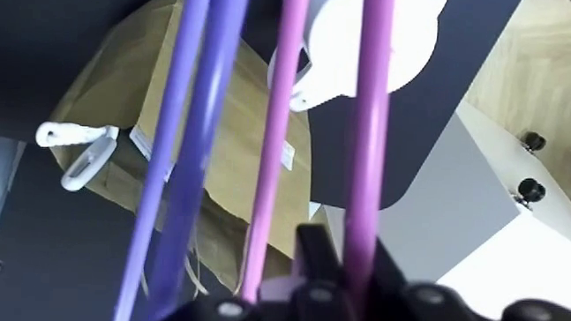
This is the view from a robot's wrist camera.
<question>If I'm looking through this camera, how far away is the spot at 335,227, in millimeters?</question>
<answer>Approximately 1778 mm</answer>
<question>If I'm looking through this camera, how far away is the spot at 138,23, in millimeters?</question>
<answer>Approximately 688 mm</answer>
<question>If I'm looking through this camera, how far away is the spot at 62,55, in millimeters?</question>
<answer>Approximately 786 mm</answer>
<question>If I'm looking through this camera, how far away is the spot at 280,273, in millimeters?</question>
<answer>Approximately 680 mm</answer>
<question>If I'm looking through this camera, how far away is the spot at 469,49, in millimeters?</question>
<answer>Approximately 864 mm</answer>
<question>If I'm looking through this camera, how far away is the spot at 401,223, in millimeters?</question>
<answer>Approximately 1573 mm</answer>
